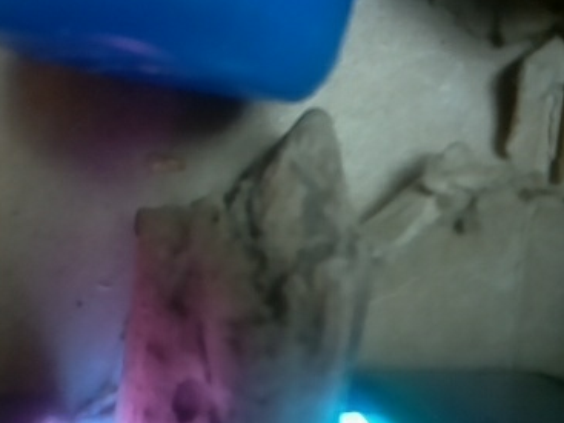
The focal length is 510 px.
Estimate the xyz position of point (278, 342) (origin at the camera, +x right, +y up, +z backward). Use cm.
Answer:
(0.0, -1.3, -5.1)

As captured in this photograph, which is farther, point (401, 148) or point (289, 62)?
point (401, 148)

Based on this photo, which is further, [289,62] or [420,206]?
[420,206]

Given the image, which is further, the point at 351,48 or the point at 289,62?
the point at 351,48

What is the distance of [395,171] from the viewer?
62mm

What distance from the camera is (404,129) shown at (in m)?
0.063

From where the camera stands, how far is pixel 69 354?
0.055 m

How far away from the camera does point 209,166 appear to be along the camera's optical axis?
0.189ft

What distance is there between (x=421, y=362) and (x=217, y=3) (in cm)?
5.1

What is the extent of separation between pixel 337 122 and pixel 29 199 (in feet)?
0.117

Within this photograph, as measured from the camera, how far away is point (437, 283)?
0.064 metres

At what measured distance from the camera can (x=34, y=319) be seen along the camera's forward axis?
53mm

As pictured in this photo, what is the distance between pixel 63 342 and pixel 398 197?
42 millimetres

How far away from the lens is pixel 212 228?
5.2 centimetres

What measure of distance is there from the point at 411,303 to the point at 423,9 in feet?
0.112

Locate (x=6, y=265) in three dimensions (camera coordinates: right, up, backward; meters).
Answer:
(-0.030, -0.006, -0.052)

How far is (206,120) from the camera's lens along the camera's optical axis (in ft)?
0.188

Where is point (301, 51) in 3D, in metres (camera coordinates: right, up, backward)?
(0.001, 0.010, -0.034)

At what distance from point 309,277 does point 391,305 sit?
1.6 centimetres

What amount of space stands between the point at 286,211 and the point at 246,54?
0.074ft

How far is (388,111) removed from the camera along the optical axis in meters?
0.062
